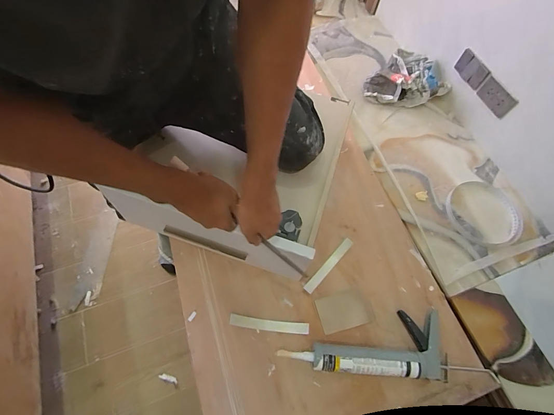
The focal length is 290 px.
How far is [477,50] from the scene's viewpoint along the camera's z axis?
96.3cm

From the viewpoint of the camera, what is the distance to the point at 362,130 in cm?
103.4

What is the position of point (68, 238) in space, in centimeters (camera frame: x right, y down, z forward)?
(-88.7, 13.3, 124.1)

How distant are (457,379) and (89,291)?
123.2 cm

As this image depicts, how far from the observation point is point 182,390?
1.004 meters

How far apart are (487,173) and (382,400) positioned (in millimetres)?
808

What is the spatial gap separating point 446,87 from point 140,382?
1.510m

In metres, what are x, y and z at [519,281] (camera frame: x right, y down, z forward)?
(0.662, 0.203, 0.797)

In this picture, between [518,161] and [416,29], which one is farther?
[416,29]

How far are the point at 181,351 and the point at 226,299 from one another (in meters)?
0.556

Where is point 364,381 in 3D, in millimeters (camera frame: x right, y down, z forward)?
(184, 364, 612)

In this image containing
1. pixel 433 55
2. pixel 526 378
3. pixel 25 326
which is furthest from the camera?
pixel 433 55

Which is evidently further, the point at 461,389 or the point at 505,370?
the point at 505,370

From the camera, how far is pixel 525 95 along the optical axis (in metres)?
0.862

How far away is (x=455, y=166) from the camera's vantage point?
991 millimetres

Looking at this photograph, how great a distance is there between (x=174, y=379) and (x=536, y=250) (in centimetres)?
122.7

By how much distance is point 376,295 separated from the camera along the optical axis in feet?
2.300

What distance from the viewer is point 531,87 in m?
0.842

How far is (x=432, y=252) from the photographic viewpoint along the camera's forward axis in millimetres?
836

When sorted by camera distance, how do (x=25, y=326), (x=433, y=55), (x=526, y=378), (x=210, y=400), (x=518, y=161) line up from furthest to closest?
(x=433, y=55), (x=518, y=161), (x=25, y=326), (x=526, y=378), (x=210, y=400)

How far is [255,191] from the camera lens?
398 millimetres

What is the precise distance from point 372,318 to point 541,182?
72.3 cm

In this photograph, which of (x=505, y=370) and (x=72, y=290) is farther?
(x=72, y=290)
